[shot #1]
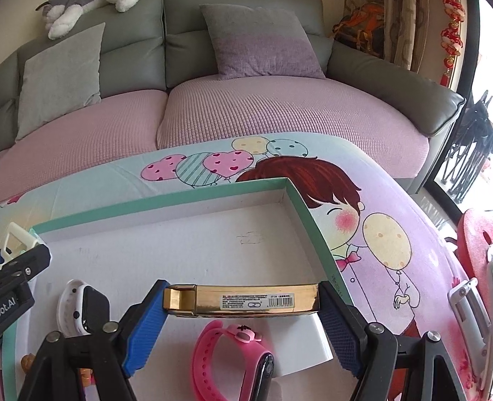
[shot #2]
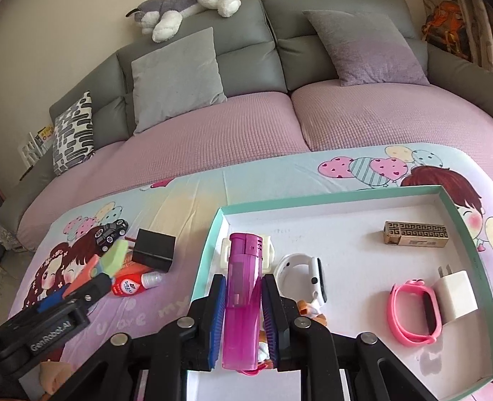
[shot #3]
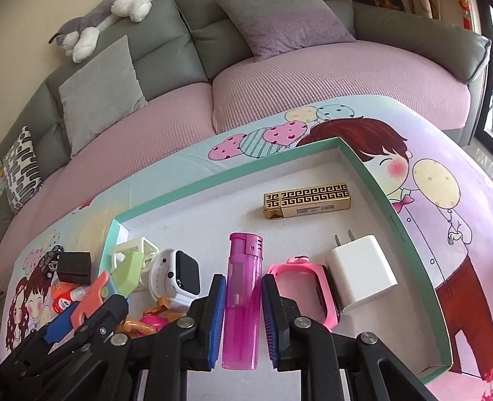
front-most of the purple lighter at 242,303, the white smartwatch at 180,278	The purple lighter
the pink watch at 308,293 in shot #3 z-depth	15.3 centimetres
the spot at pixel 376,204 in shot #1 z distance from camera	22.0 centimetres
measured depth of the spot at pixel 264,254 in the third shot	18.7 centimetres
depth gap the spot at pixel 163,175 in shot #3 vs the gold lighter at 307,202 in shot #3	13.6 centimetres
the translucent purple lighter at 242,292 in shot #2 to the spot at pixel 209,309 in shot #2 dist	3.3 centimetres
